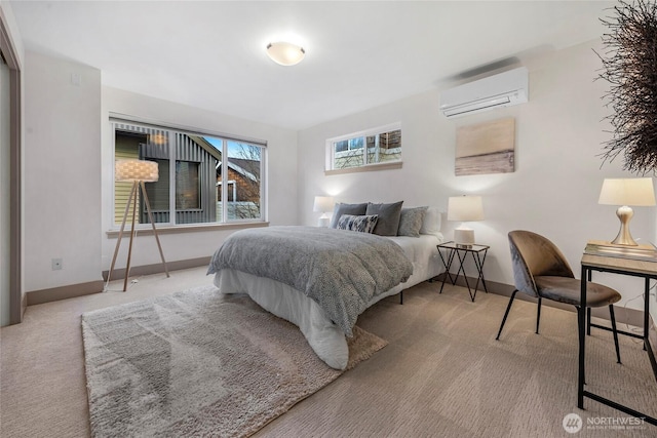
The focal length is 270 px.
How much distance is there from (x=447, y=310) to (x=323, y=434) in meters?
1.75

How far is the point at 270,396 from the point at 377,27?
8.82ft

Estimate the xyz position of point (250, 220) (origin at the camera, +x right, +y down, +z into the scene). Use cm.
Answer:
(-139, 2, 491)

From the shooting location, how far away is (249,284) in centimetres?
256

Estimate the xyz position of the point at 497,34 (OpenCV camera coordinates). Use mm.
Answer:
(1427, -1562, 2307)

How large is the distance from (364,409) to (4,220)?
9.67ft

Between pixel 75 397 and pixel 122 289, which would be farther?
pixel 122 289

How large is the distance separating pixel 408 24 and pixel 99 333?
336cm

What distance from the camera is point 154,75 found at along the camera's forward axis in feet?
10.1

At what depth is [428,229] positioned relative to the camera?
10.9 feet

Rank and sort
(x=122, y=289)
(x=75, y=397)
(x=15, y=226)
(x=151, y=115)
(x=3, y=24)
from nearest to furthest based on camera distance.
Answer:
(x=75, y=397) < (x=3, y=24) < (x=15, y=226) < (x=122, y=289) < (x=151, y=115)

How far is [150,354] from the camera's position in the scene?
1.75 m

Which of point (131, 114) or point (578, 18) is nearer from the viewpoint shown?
point (578, 18)

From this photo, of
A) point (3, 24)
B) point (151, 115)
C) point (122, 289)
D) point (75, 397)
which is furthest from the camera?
point (151, 115)

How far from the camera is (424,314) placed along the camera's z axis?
2428 mm

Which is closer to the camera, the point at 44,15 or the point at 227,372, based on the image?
the point at 227,372

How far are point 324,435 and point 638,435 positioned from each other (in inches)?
53.7

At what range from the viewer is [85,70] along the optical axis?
9.52ft

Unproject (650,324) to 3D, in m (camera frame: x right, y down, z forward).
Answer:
(2.52, 0.83, 2.14)

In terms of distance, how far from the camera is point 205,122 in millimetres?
4184

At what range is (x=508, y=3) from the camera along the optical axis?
1.95m

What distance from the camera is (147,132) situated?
3758 millimetres

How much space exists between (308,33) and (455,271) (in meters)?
2.96
